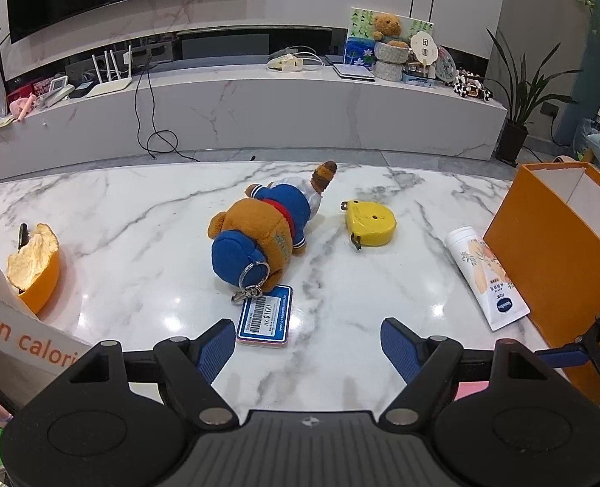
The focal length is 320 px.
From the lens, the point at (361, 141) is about 1.286 meters away.
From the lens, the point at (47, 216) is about 0.331 meters away.
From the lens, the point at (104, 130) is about 1.101 meters away.
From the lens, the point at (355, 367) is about 0.226 meters away.
